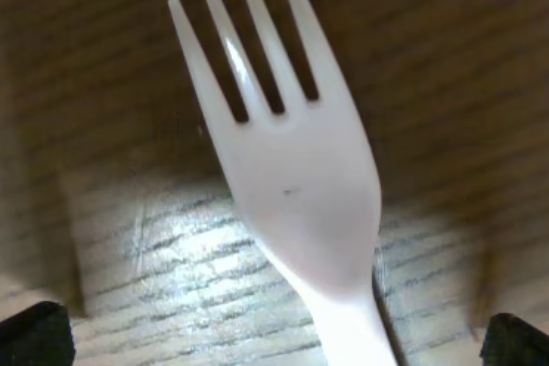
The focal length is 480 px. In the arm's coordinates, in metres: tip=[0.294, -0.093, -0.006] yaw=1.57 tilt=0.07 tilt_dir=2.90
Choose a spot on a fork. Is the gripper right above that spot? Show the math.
Fork: at (295, 155)
Where the gripper would land: (271, 321)
Error right in the image ≈ 0.004 m
Error up in the image ≈ 0.038 m
Image right, in the arm's axes = (cos(yaw), sin(yaw)) = (cos(1.57), sin(1.57)) = (0.001, 1.000)
Image up, in the arm's axes = (-sin(yaw), cos(yaw)) = (-1.000, 0.001)
Move = error right × image right + error up × image up = 0.004 × (0.001, 1.000) + 0.038 × (-1.000, 0.001) = (-0.038, 0.004) m
New position = tip + move = (0.294, -0.093) + (-0.038, 0.004) = (0.256, -0.089) m
Distance to move = √((-0.038)² + 0.004²) = 0.038 m
Lined up (within 0.02 m)? 0.038 ≥ 0.02, so no
